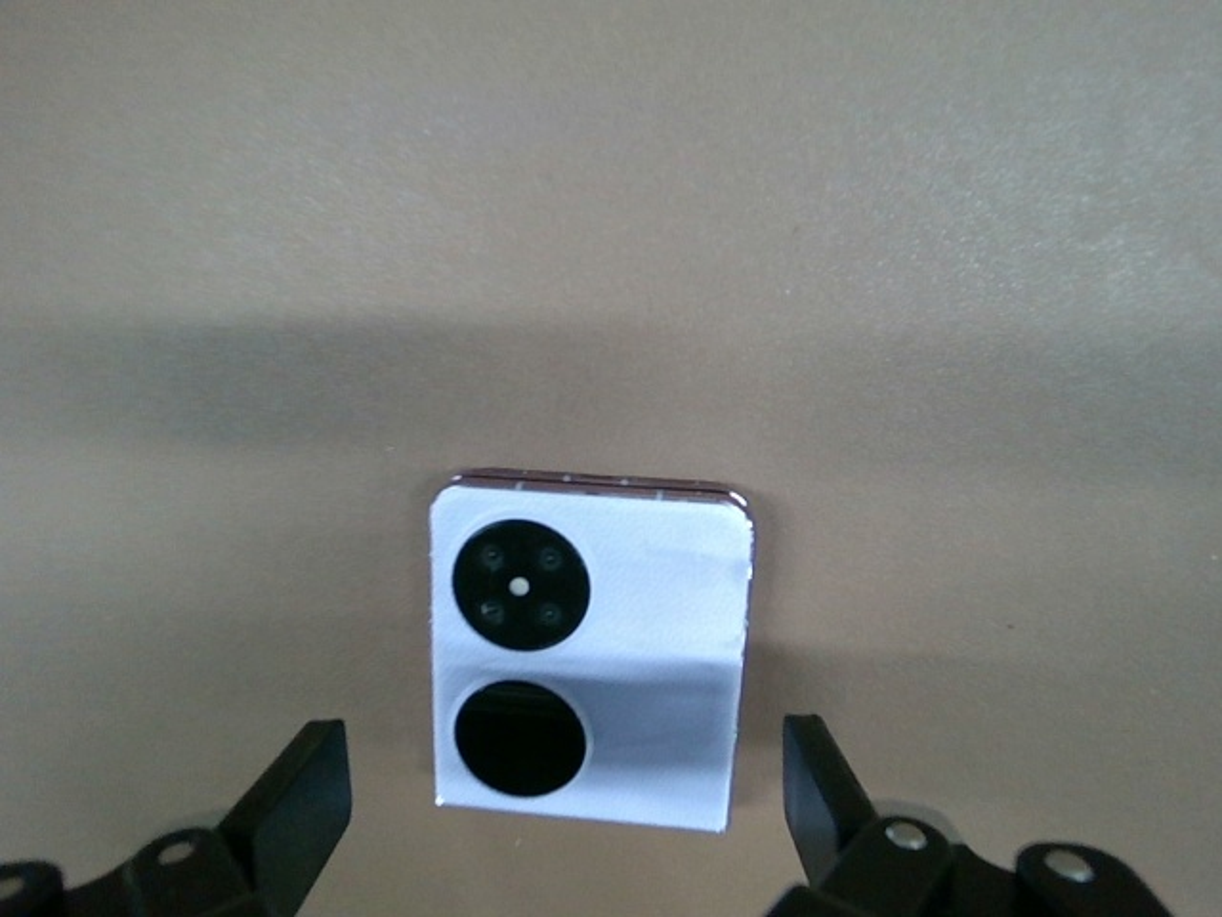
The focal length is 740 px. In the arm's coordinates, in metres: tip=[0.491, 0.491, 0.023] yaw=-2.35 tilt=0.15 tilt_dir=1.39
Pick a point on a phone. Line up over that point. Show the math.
Phone: pixel (585, 661)
Going straight down, the gripper lands at: (569, 722)
Error right in the image ≈ 0.004 m
Error up in the image ≈ 0.015 m
Image right, in the arm's axes = (cos(yaw), sin(yaw)) = (cos(-2.35), sin(-2.35)) = (-0.703, -0.711)
Image up, in the arm's axes = (-sin(yaw), cos(yaw)) = (0.711, -0.703)
Move = error right × image right + error up × image up = 0.004 × (-0.703, -0.711) + 0.015 × (0.711, -0.703) = (0.008, -0.013) m
Goal = tip + move = (0.491, 0.491) + (0.008, -0.013) = (0.499, 0.478) m
Length of the move = √(0.008² + (-0.013)²) = 0.015 m
Lined up to begin with (within 0.02 m)? 0.015 < 0.02, so yes
